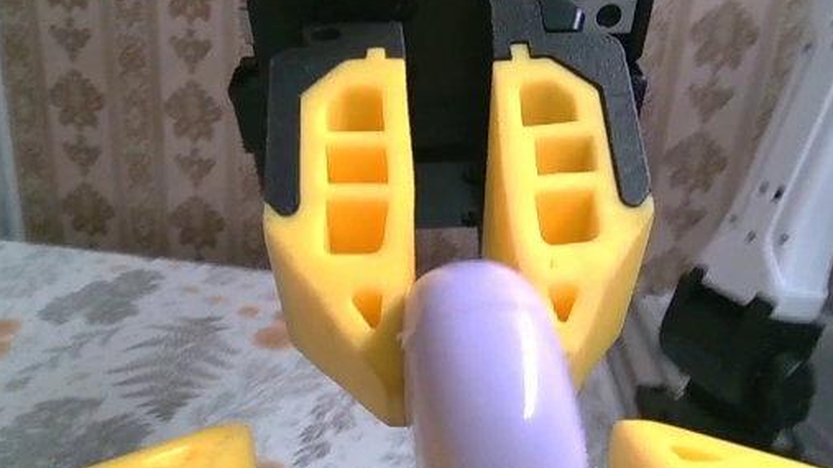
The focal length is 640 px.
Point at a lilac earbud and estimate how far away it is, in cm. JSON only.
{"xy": [490, 398], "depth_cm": 7.4}
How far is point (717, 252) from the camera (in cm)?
40.3
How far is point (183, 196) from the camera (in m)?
0.767
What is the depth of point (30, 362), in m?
0.519
